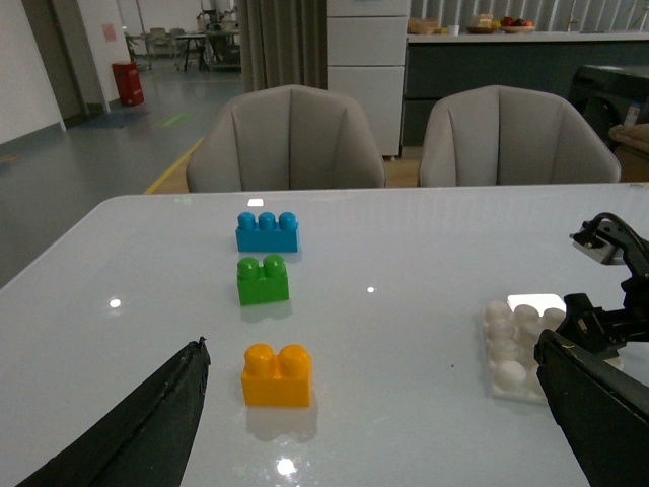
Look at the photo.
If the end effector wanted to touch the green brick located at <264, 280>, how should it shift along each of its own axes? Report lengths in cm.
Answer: Left: 8.4 cm, down: 22.0 cm, forward: 34.7 cm.
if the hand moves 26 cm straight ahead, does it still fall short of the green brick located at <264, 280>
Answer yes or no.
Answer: Yes.
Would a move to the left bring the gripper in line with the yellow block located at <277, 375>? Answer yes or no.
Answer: Yes.
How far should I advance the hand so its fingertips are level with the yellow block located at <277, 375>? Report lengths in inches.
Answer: Approx. 7.3 in.
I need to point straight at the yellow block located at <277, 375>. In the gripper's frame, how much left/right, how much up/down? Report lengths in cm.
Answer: Left: 5.2 cm, down: 21.5 cm.
